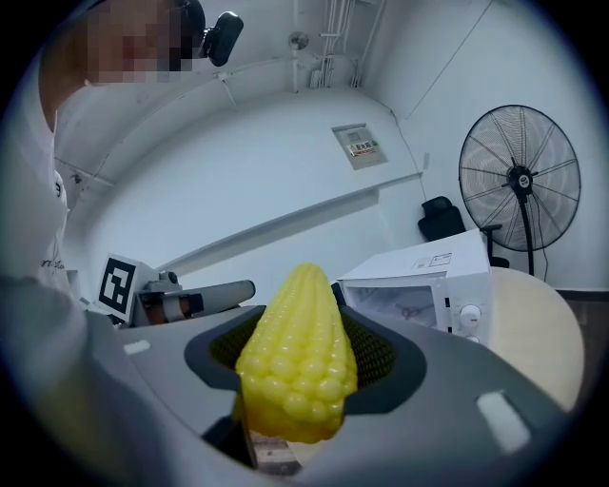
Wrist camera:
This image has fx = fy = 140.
deeper of the point at (389, 266) and the point at (210, 191) ... The point at (210, 191)
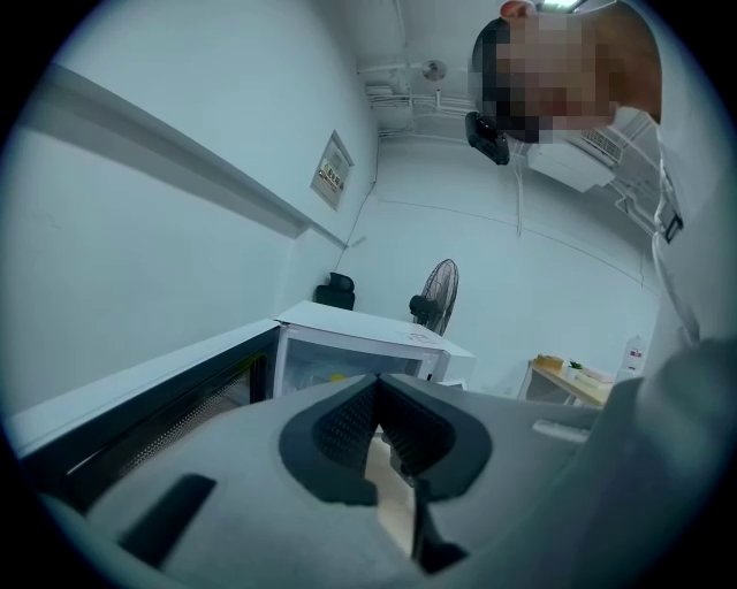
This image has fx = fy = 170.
deeper of the point at (366, 153) and the point at (255, 307) ... The point at (366, 153)
